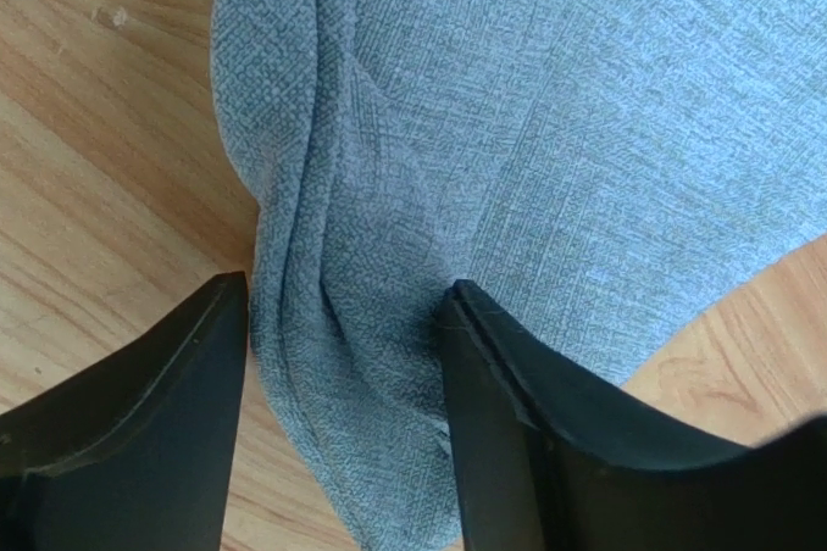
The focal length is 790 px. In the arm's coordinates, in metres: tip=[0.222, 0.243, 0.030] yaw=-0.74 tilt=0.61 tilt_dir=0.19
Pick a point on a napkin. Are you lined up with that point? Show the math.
Napkin: pixel (673, 5)
Going straight down, the gripper lands at: (340, 293)
Error right in the image ~ 0.081 m
Error up in the image ~ 0.047 m
Image right, in the arm's axes = (cos(yaw), sin(yaw)) = (cos(-0.74), sin(-0.74)) = (0.738, -0.674)
Image up, in the arm's axes = (-sin(yaw), cos(yaw)) = (0.674, 0.738)
Move = error right * image right + error up * image up = 0.081 * (0.738, -0.674) + 0.047 * (0.674, 0.738) = (0.091, -0.020) m
New position = tip + move = (0.222, 0.243) + (0.091, -0.020) = (0.313, 0.223) m
Length of the move = sqrt(0.091**2 + (-0.020)**2) = 0.093 m
Lined up (within 0.02 m)? 0.093 >= 0.02, so no
